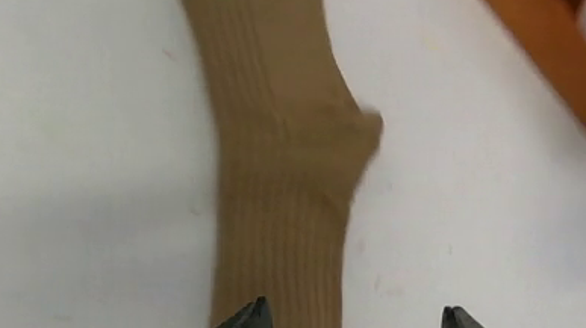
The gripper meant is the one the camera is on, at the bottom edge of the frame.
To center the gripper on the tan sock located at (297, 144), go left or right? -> left
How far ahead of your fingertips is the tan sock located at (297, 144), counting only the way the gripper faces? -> 16.2 cm
